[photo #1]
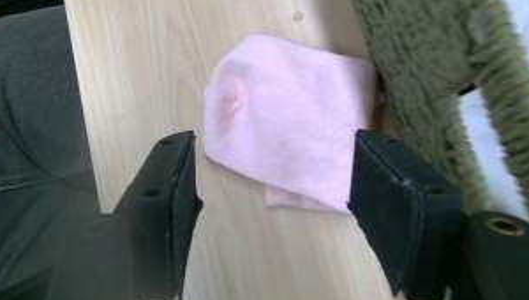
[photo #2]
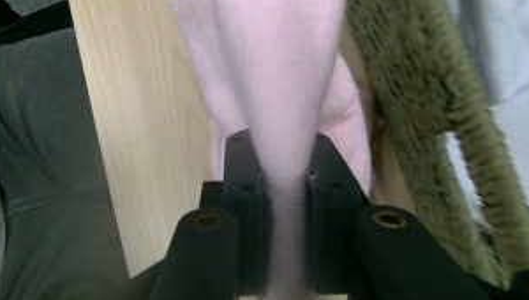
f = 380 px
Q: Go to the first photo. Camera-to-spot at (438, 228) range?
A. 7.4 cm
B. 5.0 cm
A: A.
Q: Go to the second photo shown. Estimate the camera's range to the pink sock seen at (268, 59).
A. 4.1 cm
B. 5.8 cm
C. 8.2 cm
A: C.
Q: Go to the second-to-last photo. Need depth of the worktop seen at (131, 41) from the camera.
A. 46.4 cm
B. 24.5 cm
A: B.
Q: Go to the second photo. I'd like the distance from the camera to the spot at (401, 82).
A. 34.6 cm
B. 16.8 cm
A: B.
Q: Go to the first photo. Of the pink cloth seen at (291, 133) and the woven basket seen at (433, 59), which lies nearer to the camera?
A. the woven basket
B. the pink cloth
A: A.
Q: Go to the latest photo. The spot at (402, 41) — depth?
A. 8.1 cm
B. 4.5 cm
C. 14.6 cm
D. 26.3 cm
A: C.
